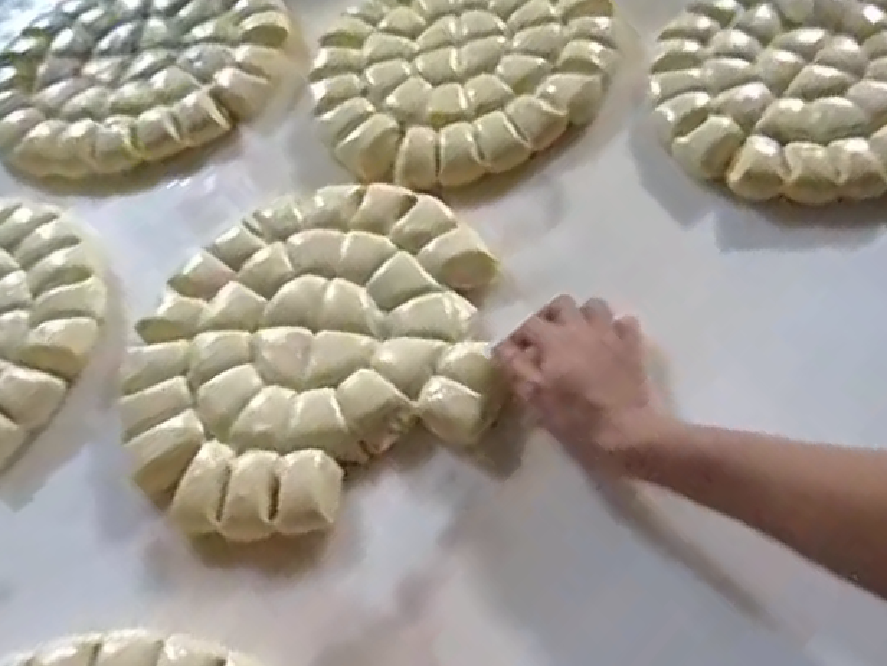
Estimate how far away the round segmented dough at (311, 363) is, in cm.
61.6
